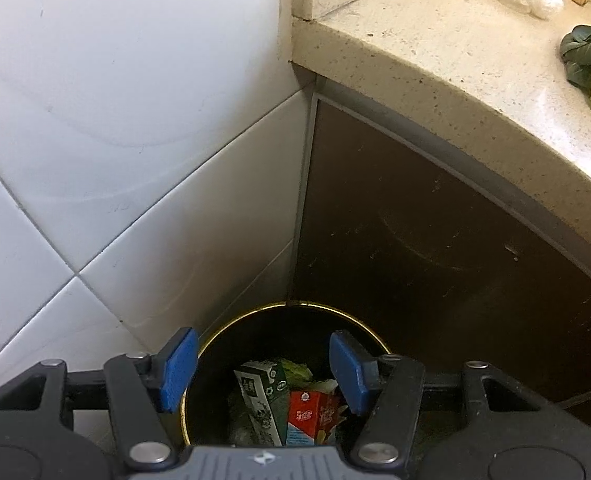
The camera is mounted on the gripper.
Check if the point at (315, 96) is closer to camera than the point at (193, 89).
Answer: nope
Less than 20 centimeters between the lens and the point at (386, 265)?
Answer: nope
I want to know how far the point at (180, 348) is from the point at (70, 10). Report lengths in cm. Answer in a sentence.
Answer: The distance from the point at (180, 348) to the point at (70, 10) is 14.1 centimeters.
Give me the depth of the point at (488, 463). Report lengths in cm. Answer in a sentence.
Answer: Looking through the camera, the point at (488, 463) is about 5.2 centimeters away.
